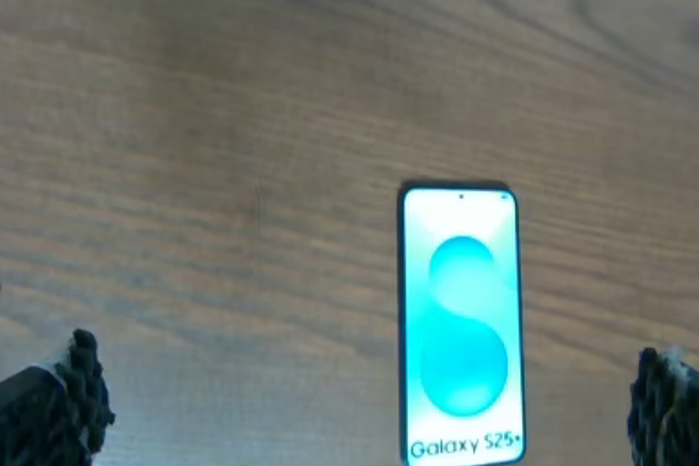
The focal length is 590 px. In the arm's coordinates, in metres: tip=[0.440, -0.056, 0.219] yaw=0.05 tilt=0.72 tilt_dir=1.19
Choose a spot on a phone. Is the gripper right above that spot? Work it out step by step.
Phone: at (461, 328)
Spot straight below the gripper: (222, 321)
Error right in the picture ≈ 0.132 m
Error up in the picture ≈ -0.005 m
Picture right, in the arm's axes = (cos(yaw), sin(yaw)) = (cos(0.05), sin(0.05)) = (0.999, 0.050)
Picture up, in the arm's axes = (-sin(yaw), cos(yaw)) = (-0.050, 0.999)
Move = error right · picture right + error up · picture up = 0.132 · (0.999, 0.050) + (-0.005) · (-0.050, 0.999) = (0.132, 0.002) m
Target = tip + move = (0.440, -0.056) + (0.132, 0.002) = (0.572, -0.054) m
Distance to move = √(0.132² + 0.002²) = 0.132 m
Lined up (within 0.02 m)? 0.132 ≥ 0.02, so no
